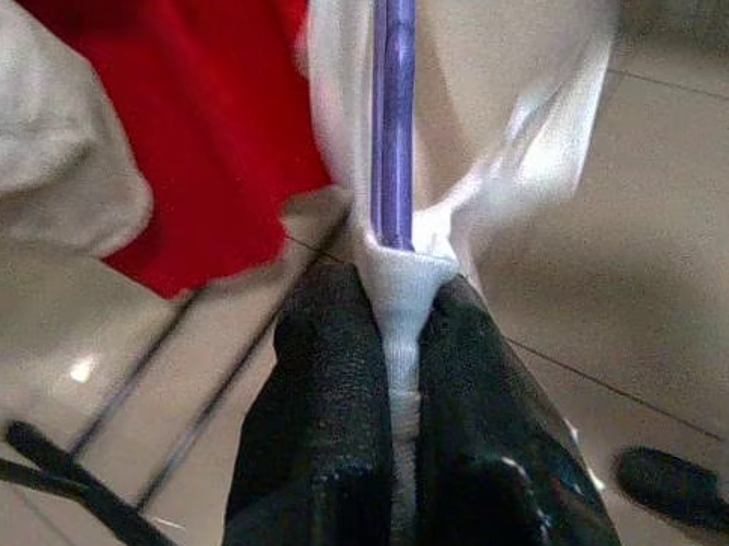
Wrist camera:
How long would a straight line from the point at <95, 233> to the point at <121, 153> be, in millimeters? 91 millimeters
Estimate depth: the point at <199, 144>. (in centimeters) 61.2 centimeters
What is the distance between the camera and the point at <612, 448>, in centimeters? 79.3 centimeters
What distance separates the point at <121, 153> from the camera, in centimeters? 53.5 centimeters
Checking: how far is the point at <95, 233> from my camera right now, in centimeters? 57.7 centimeters
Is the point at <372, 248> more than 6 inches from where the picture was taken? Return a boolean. false
